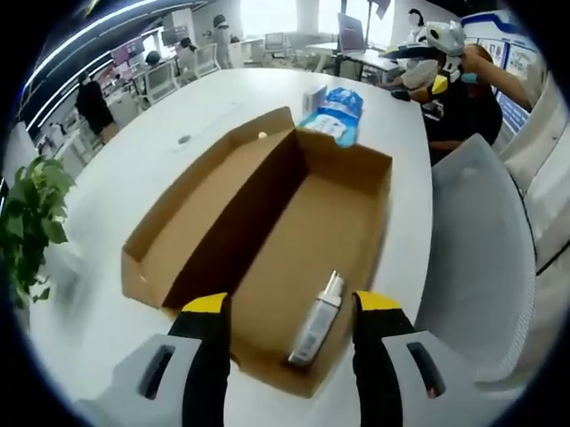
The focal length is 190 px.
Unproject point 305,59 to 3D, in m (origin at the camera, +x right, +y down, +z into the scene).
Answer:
(0.173, -2.049, 1.903)

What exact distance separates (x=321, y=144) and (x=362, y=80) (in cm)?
225.9

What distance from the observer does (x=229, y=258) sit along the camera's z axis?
21.5 cm

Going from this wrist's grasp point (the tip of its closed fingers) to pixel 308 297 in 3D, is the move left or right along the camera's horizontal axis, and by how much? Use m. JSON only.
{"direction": "right", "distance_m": 0.023}

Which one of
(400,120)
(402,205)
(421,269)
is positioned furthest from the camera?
(400,120)

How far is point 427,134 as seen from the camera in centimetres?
91.7

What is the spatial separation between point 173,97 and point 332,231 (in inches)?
38.44

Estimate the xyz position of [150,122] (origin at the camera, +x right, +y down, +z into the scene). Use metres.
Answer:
(-0.564, -0.359, 0.530)

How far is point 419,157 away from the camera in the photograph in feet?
1.22

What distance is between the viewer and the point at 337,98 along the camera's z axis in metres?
0.41

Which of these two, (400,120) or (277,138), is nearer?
(277,138)

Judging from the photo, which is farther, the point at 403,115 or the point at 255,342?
the point at 403,115

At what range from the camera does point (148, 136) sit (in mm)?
462

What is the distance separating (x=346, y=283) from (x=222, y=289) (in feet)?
0.52

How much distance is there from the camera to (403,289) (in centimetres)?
21.5

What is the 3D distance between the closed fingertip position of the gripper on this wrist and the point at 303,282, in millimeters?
110

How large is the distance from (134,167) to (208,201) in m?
0.37

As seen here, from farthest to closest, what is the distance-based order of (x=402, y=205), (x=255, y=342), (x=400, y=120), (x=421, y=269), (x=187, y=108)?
(x=187, y=108), (x=400, y=120), (x=402, y=205), (x=421, y=269), (x=255, y=342)

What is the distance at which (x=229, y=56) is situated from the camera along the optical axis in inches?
94.47

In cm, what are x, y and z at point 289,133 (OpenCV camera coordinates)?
(-0.3, -11.4, 25.9)

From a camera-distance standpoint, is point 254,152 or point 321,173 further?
point 321,173

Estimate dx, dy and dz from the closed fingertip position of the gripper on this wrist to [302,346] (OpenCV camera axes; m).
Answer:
(0.013, 0.089, 0.035)

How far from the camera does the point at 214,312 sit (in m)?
0.08

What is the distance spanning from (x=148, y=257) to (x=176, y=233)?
0.08m

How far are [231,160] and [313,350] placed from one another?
1.072ft

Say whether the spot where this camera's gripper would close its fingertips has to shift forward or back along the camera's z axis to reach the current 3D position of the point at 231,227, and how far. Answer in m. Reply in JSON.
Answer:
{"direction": "forward", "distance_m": 0.079}

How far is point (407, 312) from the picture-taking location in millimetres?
196
